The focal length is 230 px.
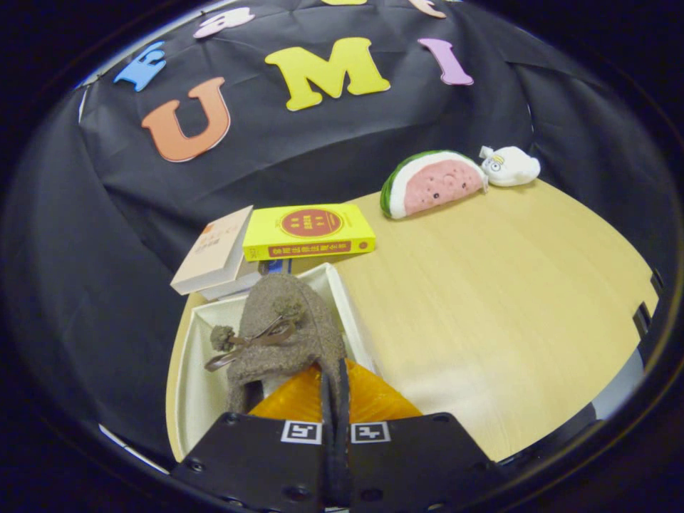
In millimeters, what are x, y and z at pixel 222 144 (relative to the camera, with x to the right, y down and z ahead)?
(-390, -422, 587)

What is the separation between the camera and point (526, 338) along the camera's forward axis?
9.31 inches

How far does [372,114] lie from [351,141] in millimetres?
137

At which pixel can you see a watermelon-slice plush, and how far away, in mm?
(434, 184), 486 mm

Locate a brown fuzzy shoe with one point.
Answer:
(284, 335)

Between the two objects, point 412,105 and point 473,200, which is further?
point 412,105

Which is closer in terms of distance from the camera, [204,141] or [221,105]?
[221,105]

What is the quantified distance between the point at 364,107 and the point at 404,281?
64.9 cm

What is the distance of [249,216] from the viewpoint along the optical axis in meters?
0.558

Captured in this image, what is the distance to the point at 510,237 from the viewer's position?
0.400m

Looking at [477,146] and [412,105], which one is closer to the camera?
[412,105]

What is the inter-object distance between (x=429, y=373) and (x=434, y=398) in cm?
4.5

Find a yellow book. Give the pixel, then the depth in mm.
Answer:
(308,231), 459 mm

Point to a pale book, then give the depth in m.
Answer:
[215,253], 0.439 m

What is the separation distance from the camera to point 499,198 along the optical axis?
1.686 feet

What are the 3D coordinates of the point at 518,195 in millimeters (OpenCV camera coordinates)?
(514, -207, 498)

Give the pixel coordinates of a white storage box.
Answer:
[195,370]

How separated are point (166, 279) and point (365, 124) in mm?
1014

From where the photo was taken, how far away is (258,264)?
0.441 metres

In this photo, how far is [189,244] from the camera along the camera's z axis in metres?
0.778

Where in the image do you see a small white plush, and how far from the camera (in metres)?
(510,166), 0.472 metres

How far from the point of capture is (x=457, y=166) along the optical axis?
18.89 inches

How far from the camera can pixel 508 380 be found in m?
0.203
